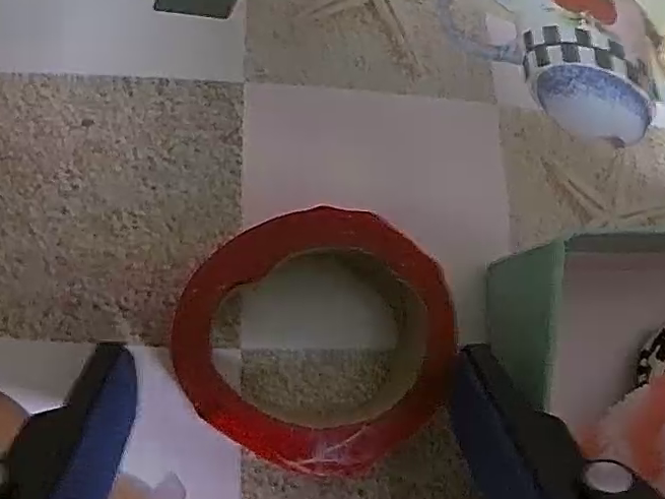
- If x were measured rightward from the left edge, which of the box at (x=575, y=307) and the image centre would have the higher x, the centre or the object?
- The object
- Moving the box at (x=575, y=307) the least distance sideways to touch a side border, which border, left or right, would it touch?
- Right
